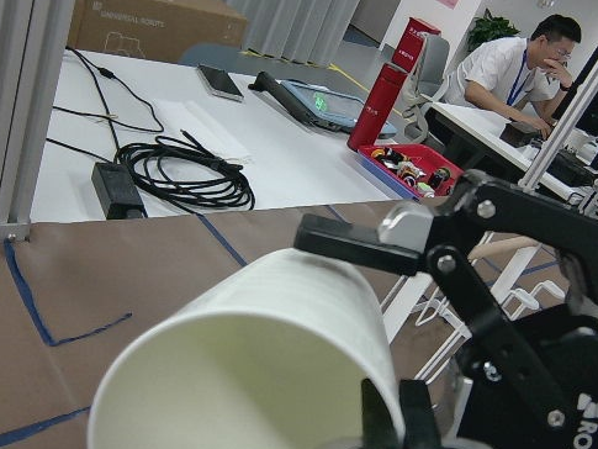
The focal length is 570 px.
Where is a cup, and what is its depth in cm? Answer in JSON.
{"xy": [247, 379], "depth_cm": 20.0}
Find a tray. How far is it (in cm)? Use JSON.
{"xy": [419, 154], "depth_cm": 152.2}
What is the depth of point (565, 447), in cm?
17.3
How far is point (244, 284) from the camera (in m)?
0.162
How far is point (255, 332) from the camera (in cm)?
20.4
